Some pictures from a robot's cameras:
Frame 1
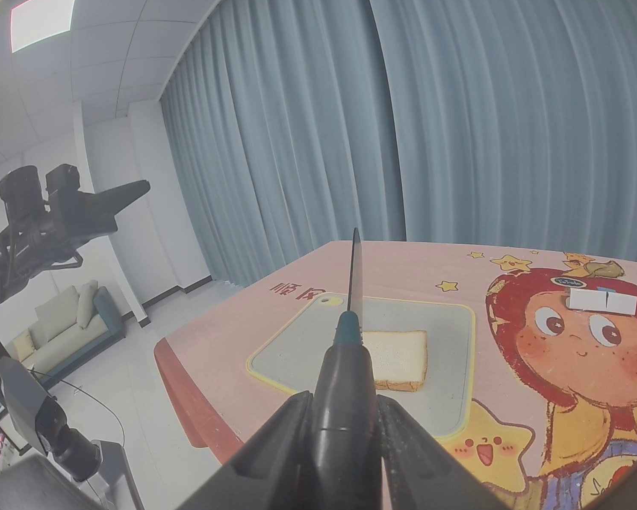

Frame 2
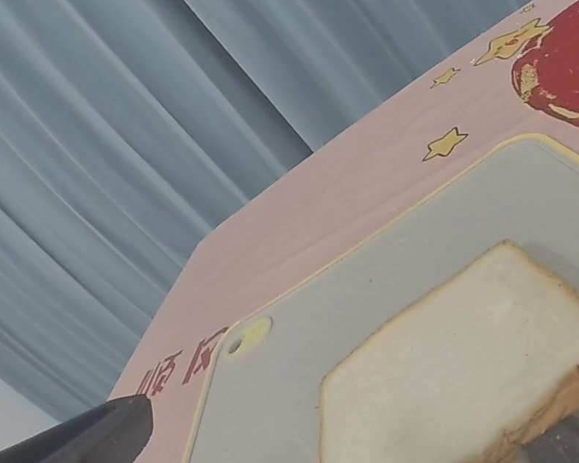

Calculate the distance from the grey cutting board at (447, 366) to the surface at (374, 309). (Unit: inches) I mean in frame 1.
5.6 inches
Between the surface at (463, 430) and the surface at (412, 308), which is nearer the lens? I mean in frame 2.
The surface at (463, 430)
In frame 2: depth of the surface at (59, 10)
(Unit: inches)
36.7 inches
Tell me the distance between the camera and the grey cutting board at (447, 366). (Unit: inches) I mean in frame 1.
7.0 inches
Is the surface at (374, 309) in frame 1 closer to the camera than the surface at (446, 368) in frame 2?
No
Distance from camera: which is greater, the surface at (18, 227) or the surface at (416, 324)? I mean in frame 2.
The surface at (18, 227)
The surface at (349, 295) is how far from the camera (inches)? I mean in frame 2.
8.1 inches
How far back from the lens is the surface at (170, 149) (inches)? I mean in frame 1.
109.7 inches
